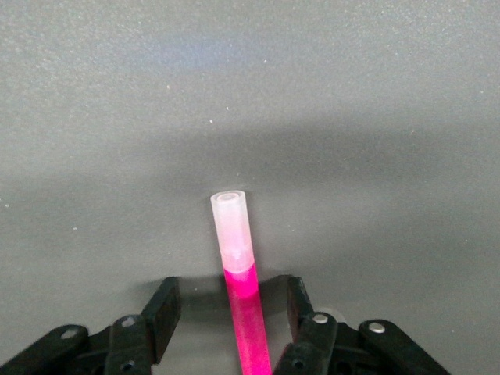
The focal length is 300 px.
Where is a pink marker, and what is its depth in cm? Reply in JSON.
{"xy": [228, 203], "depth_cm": 13.2}
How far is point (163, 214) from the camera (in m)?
0.140
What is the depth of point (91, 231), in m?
0.140
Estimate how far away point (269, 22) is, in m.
0.119
